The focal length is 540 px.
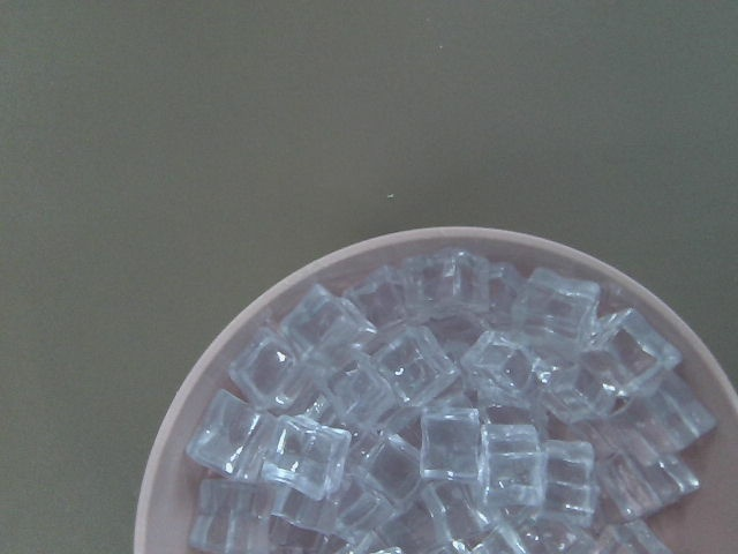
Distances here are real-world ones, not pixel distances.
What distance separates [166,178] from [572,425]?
217mm

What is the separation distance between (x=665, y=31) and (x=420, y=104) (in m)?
0.13

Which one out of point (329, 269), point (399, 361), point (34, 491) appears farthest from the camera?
point (34, 491)

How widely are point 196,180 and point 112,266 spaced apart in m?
0.06

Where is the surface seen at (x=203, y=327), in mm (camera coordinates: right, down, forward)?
(-82, 23, 264)

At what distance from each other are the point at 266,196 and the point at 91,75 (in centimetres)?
10.6

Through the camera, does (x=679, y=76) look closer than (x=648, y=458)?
No

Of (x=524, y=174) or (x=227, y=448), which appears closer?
(x=227, y=448)

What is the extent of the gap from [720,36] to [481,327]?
8.34 inches

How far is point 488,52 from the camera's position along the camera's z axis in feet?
0.90

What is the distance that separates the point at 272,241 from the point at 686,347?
0.18m

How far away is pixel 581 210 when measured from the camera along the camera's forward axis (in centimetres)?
27.1

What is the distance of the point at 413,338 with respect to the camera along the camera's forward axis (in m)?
0.20

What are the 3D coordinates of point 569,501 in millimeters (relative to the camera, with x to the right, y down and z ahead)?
(77, 86, 207)

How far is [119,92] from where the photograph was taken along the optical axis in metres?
0.27

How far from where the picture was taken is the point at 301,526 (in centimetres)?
20.7

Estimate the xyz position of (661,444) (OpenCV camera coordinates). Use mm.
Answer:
(103, 58, 189)

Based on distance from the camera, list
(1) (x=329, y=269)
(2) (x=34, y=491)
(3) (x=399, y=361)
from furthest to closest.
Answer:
(2) (x=34, y=491)
(3) (x=399, y=361)
(1) (x=329, y=269)

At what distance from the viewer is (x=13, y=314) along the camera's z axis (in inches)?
10.29

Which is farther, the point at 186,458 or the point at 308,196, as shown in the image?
the point at 308,196

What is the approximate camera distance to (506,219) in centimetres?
27.0

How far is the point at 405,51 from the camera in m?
0.27

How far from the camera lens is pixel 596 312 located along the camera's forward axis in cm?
18.4
